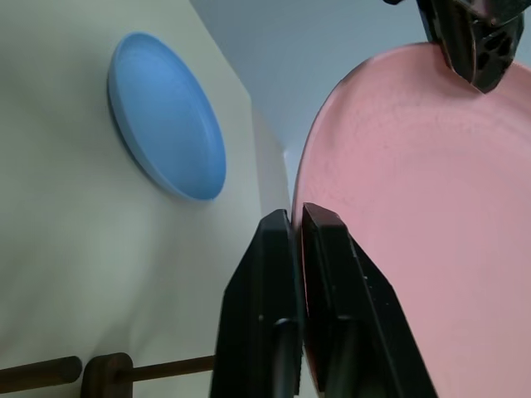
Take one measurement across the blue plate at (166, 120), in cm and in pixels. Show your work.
Physical size ≈ 18.8 cm
Edge pixels: (124, 37), (206, 200)
Apparent size = √((206 − 124)² + (200 − 37)²) = 182 px
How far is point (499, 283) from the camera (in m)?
0.139
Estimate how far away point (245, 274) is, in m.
0.069
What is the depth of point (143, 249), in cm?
28.1
